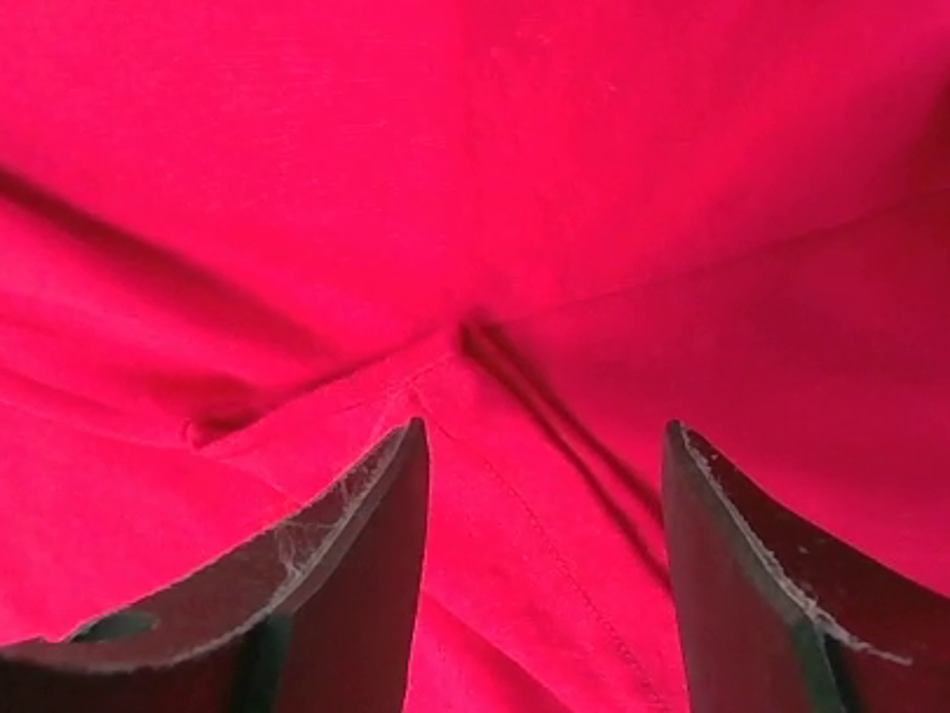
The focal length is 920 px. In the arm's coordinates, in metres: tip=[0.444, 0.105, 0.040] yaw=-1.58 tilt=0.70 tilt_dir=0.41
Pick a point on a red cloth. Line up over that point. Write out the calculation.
Red cloth: at (582, 231)
Where the gripper would land: (578, 415)
Offset right in the picture ≈ 0.002 m
Offset up in the picture ≈ 0.034 m
Picture right, in the arm's axes = (cos(yaw), sin(yaw)) = (cos(-1.58), sin(-1.58)) = (-0.009, -1.000)
Picture up, in the arm's axes = (-sin(yaw), cos(yaw)) = (1.000, -0.009)
Move = offset right * picture right + offset up * picture up = 0.002 * (-0.009, -1.000) + 0.034 * (1.000, -0.009) = (0.034, -0.002) m
Target = tip + move = (0.444, 0.105) + (0.034, -0.002) = (0.478, 0.103) m
Distance to move = sqrt(0.034^2 + (-0.002)^2) = 0.034 m
Lined up before the move (within 0.02 m)? 0.034 >= 0.02, so no
